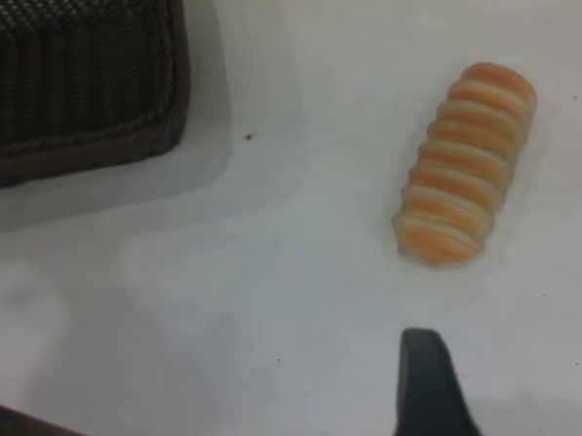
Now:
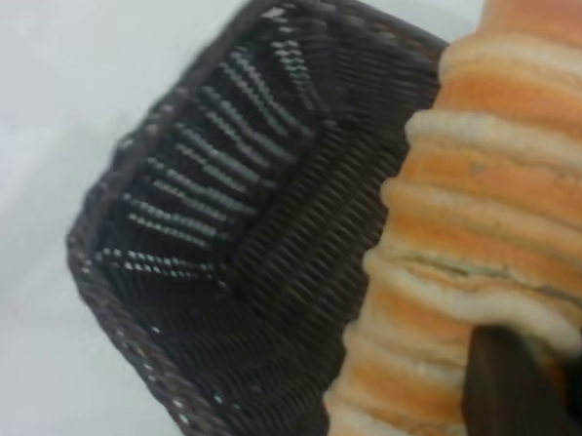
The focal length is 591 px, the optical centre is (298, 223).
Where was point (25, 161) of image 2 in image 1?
out of view
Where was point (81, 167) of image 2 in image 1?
out of view
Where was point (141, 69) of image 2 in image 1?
out of view
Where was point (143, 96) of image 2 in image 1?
out of view
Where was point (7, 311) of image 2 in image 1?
out of view
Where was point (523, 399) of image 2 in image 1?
on the gripper
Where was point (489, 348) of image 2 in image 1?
on the gripper
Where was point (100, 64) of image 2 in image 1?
out of view
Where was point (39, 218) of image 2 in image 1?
out of view
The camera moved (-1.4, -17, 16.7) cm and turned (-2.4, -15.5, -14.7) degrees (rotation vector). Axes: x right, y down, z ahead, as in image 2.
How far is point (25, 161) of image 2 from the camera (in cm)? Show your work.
In image 1: out of view, so can't triangulate
Depth ≈ 47.1 cm
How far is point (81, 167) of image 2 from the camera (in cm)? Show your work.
In image 1: out of view, so can't triangulate
Depth ≈ 44.7 cm
